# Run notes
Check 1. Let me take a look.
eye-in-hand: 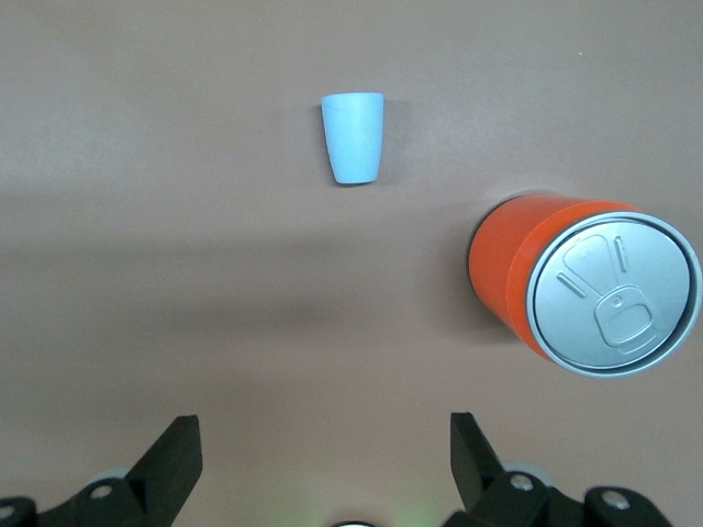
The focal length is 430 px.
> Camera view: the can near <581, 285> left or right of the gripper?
Right
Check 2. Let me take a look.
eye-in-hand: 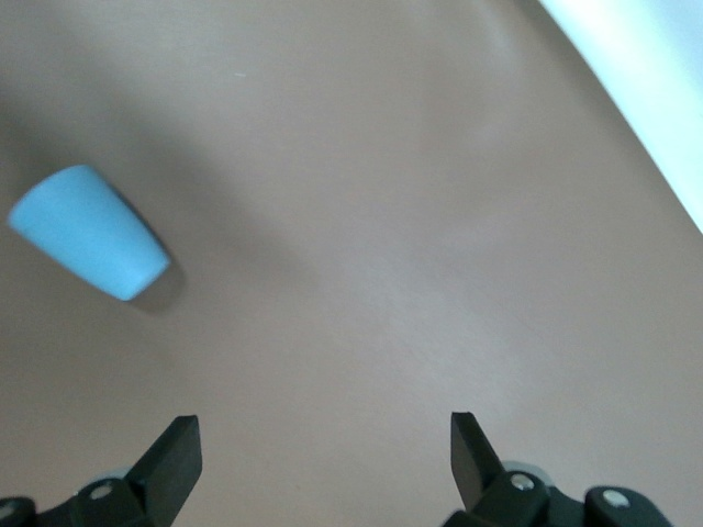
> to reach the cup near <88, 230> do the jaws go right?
No
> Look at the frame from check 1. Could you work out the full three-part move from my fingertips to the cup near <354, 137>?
Right 0.6 inches, up 6.7 inches, forward 14.4 inches
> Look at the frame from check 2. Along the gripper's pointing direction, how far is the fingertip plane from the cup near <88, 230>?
About 6.8 inches
